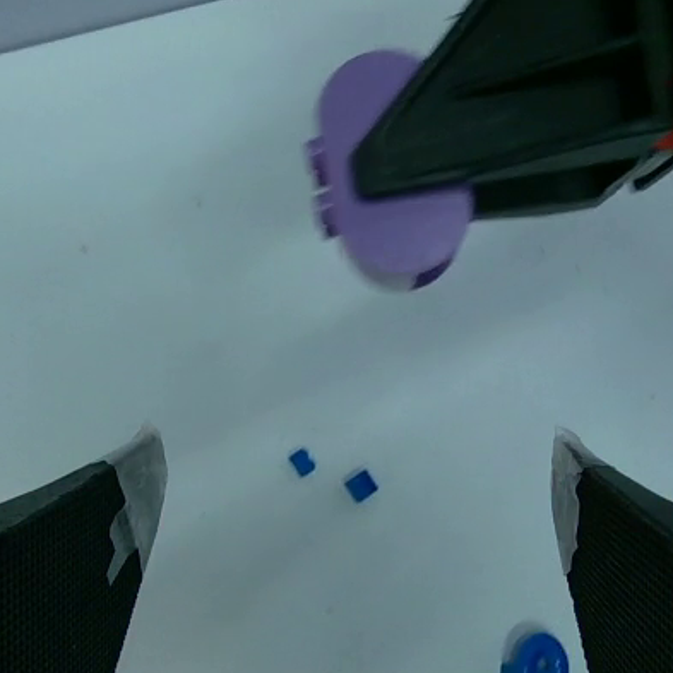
Seen from the camera, the purple lego at (401,240) lies at a depth of 7.1 inches.
Relative to the gripper, the purple lego at (401,240) is on the right.
